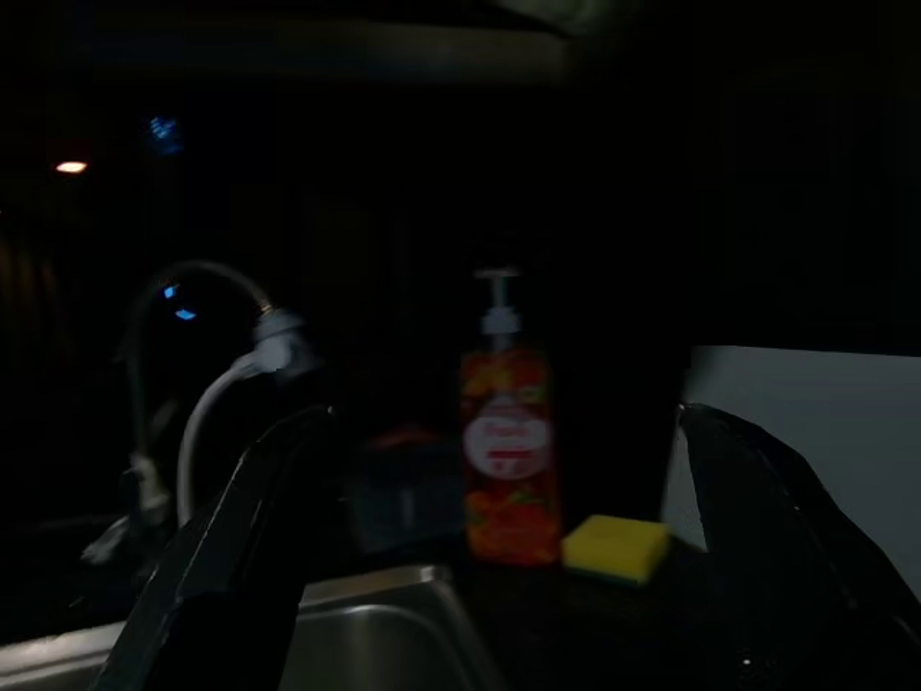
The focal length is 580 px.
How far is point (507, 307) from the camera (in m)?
0.52
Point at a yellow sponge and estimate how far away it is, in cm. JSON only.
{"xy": [618, 547], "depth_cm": 48.6}
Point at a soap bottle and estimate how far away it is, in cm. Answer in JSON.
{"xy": [507, 461], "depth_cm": 50.2}
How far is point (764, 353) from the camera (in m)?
0.48
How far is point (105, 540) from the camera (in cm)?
49.2
